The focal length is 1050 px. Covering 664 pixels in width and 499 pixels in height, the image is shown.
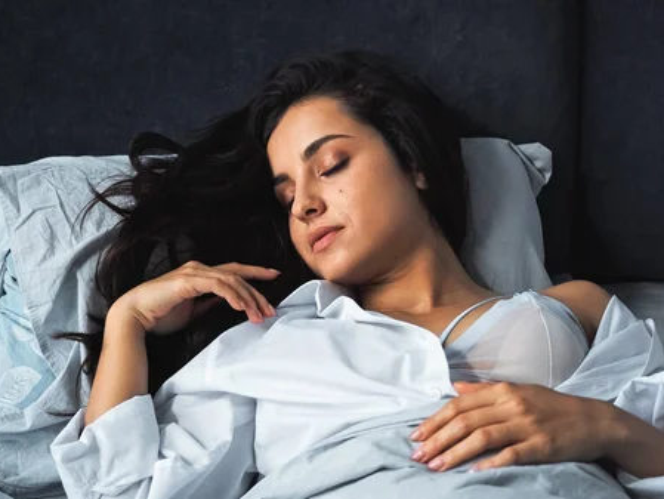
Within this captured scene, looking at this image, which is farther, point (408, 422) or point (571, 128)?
point (571, 128)

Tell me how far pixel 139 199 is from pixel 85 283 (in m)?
0.15

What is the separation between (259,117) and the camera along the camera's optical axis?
160 centimetres

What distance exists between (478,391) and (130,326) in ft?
1.54

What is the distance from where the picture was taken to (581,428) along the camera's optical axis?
3.84 feet

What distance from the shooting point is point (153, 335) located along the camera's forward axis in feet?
4.80

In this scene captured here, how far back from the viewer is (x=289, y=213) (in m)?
1.54

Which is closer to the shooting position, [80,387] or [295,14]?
[80,387]

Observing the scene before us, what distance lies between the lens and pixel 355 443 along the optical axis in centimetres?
120

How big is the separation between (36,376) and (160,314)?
0.70ft

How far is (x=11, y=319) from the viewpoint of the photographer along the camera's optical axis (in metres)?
1.52

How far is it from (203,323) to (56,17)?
605 millimetres

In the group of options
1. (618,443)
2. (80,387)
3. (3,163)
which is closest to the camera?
(618,443)

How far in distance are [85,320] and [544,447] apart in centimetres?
66

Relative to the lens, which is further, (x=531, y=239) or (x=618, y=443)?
(x=531, y=239)

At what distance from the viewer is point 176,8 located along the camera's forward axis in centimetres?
174

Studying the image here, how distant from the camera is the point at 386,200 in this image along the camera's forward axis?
142cm

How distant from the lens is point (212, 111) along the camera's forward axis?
5.76 ft

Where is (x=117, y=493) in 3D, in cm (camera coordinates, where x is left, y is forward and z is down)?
(26, 128, 30)

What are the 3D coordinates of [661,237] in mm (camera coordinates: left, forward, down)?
(-579, 1856, -21)

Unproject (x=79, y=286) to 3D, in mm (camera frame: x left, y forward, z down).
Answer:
(355, 1465, 52)

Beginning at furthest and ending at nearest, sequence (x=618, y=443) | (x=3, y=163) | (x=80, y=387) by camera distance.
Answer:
(x=3, y=163) > (x=80, y=387) > (x=618, y=443)

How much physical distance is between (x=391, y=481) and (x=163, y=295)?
0.42m
